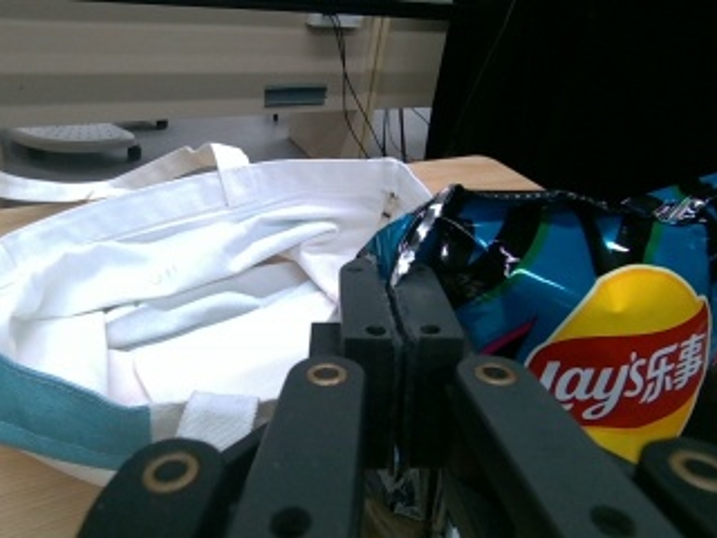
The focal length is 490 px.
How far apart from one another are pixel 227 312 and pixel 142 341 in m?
0.060

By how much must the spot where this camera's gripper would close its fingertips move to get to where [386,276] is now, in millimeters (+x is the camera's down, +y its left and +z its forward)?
(-6, -3, 0)

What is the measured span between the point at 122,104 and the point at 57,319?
1.194 metres

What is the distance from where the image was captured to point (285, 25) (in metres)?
1.374

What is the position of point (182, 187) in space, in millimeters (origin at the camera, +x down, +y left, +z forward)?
(-60, 129, 350)

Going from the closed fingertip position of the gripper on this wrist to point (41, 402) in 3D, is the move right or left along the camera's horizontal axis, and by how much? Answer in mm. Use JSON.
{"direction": "left", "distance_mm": 113}

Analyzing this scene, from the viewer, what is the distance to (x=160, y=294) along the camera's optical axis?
0.326 meters

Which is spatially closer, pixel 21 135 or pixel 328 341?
pixel 328 341

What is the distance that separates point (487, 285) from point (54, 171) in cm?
186.2

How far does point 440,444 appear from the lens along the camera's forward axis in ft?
0.277

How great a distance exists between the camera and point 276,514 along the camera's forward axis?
0.048 meters

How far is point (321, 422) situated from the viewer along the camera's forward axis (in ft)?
0.204

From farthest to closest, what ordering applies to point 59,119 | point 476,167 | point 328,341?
point 59,119, point 476,167, point 328,341

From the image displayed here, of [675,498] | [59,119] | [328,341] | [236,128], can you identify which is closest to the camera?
[675,498]

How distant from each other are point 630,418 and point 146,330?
0.285m

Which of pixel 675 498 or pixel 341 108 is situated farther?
pixel 341 108

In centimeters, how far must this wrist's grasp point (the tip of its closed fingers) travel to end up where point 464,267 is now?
2.3

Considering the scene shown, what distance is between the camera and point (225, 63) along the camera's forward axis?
135.7 centimetres

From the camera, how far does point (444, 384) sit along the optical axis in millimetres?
83

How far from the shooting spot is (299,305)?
363mm

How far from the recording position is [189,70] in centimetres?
132.1

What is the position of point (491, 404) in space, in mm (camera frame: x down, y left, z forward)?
(18, -18, 67)

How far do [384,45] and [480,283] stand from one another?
1.612 meters

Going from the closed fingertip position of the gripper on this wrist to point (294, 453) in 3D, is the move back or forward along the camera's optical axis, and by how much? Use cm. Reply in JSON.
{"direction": "back", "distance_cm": 5.7}

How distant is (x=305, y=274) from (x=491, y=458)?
32.8 cm

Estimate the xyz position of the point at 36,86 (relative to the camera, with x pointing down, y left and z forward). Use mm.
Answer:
(-455, 800, 1159)

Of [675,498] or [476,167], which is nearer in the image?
[675,498]
